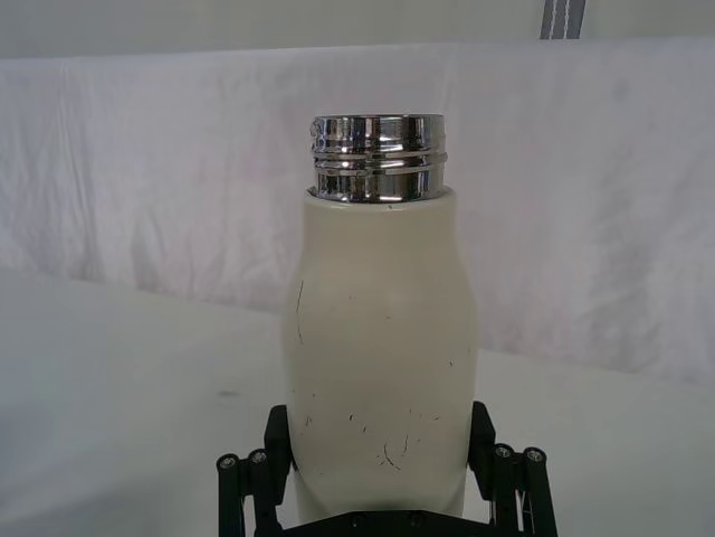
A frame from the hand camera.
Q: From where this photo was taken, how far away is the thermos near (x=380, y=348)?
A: The camera is 5.0 inches from the thermos near (x=380, y=348).
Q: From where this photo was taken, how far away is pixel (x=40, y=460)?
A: The camera is 12.0 inches from pixel (x=40, y=460).
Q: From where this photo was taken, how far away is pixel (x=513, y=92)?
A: The camera is 17.4 inches from pixel (x=513, y=92).
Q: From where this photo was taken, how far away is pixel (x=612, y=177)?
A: The camera is 17.2 inches from pixel (x=612, y=177).
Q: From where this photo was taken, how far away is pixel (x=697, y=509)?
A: The camera is 10.7 inches from pixel (x=697, y=509).
